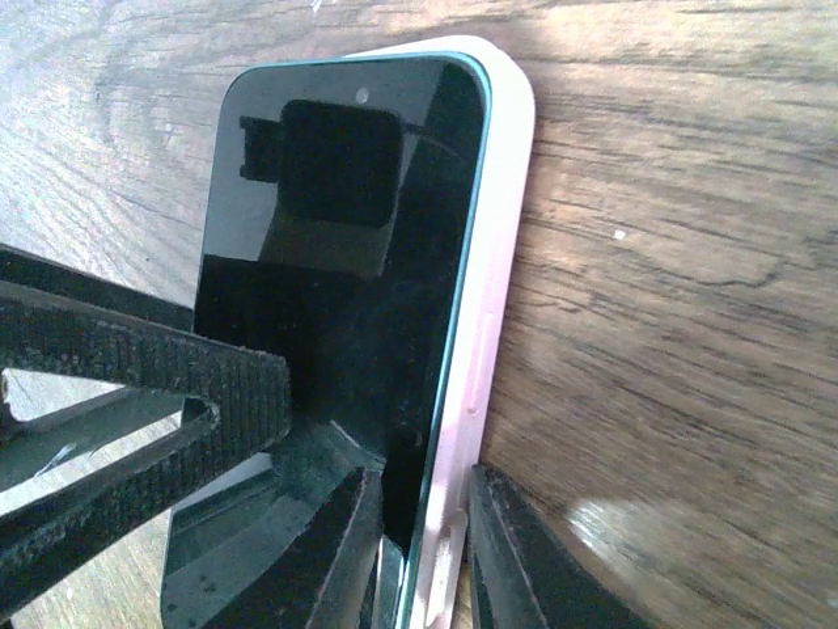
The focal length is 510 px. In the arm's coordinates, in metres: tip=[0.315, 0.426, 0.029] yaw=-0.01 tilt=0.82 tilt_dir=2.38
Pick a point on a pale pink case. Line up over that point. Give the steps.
Pale pink case: pixel (504, 157)
Going straight down, the gripper lands at: (424, 499)
Gap right in the picture ≈ 0.018 m
Gap up in the picture ≈ 0.060 m
Picture right, in the arm's axes = (cos(yaw), sin(yaw)) = (cos(-0.01), sin(-0.01)) = (1.000, -0.010)
Picture up, in the arm's axes = (-sin(yaw), cos(yaw)) = (0.010, 1.000)
Move = gap right × picture right + gap up × picture up = 0.018 × (1.000, -0.010) + 0.060 × (0.010, 1.000) = (0.019, 0.060) m
Goal = tip + move = (0.315, 0.426) + (0.019, 0.060) = (0.334, 0.486) m
Length of the move = √(0.019² + 0.060²) = 0.063 m
Already lined up (within 0.02 m)? 0.063 ≥ 0.02, so no
